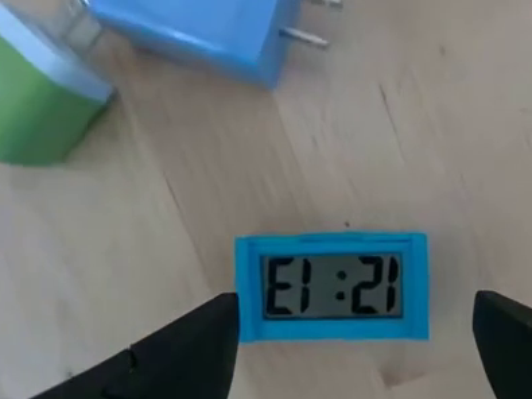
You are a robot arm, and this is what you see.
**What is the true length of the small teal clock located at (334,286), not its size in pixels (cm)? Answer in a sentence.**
I'd guess 6.2 cm.

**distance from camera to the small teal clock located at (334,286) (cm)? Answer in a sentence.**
It's about 14.5 cm away.

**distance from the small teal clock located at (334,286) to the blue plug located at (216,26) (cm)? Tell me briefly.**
Looks like 8.7 cm.

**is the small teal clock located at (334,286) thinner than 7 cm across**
Yes.

